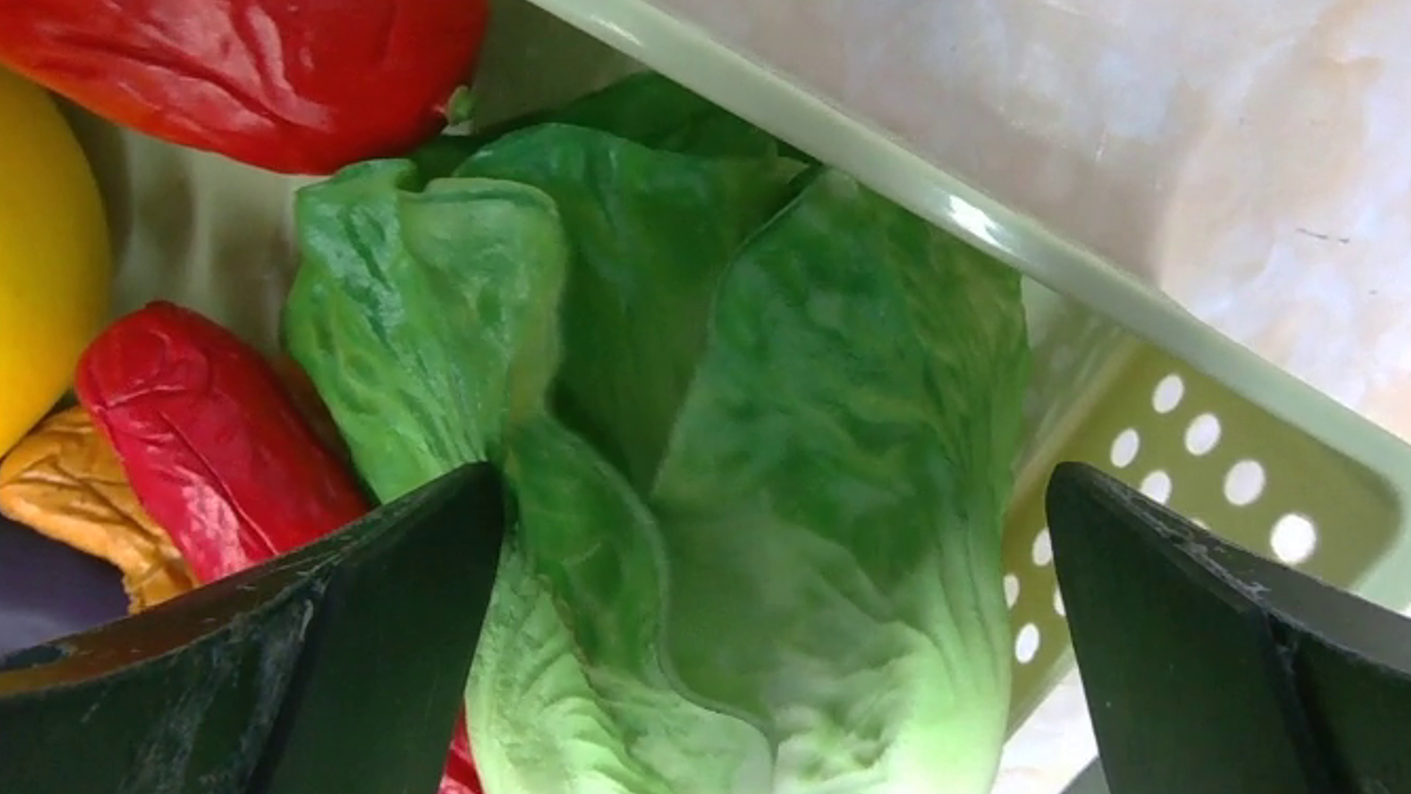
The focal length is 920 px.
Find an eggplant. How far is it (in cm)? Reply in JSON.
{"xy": [3, 591], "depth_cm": 17.7}
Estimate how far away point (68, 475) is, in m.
0.169
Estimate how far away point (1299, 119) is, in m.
0.188
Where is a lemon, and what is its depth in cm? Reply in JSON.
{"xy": [3, 221], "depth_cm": 14.8}
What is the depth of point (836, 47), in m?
0.178
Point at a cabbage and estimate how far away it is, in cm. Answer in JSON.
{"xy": [739, 682], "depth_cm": 13.8}
